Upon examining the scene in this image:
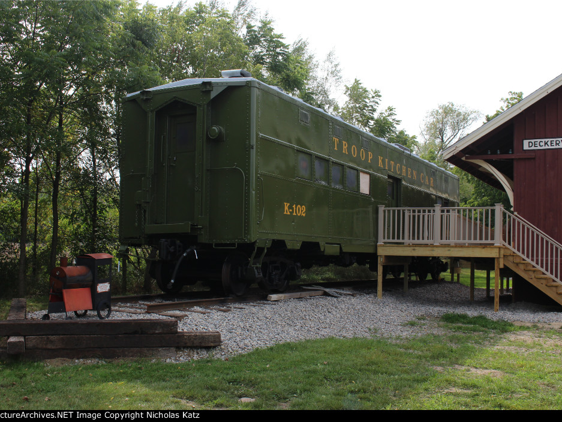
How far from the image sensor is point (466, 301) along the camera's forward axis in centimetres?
1282

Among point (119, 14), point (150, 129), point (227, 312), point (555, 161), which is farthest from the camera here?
point (119, 14)

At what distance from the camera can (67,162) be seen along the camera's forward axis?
41.0 ft

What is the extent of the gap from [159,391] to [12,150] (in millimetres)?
8468

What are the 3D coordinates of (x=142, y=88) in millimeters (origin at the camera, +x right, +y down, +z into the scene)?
(-3242, -2864, 12605)

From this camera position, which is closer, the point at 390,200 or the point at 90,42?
the point at 90,42

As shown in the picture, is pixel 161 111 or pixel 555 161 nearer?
pixel 161 111

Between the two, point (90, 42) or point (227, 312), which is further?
point (90, 42)

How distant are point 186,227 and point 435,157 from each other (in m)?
42.1

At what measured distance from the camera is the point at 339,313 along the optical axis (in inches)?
356

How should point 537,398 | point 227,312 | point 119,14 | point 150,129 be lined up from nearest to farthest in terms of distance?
point 537,398, point 227,312, point 150,129, point 119,14

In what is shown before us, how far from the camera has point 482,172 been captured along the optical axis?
1700 cm

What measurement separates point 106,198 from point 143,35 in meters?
4.33

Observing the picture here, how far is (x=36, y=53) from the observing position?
10.4 metres

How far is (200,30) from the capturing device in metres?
20.6

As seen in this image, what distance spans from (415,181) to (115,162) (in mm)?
9305

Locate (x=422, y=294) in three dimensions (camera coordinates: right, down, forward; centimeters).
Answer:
(377, 222, 1424)

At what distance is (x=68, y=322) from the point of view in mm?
5430

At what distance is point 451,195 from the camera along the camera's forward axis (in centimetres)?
2146

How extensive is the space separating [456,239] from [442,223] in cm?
107

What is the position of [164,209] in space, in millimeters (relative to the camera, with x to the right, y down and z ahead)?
(-2137, -33, 9841)

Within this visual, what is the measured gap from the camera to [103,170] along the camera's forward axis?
13.2 m

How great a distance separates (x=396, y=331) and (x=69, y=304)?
4474 mm
